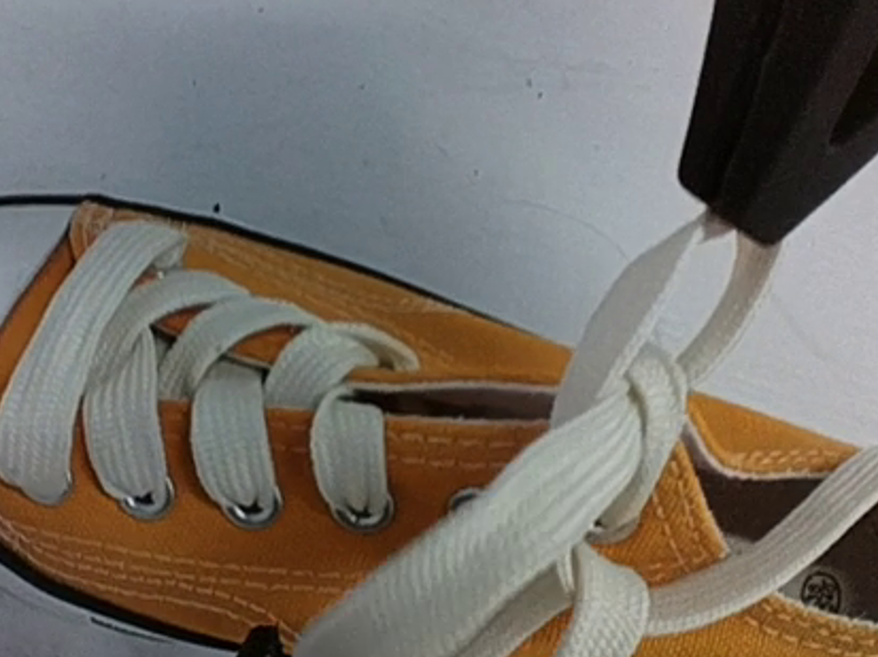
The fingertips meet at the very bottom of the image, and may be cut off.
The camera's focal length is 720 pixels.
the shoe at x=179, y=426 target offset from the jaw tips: 1 inch to the left, 1 inch up and 1 inch forward
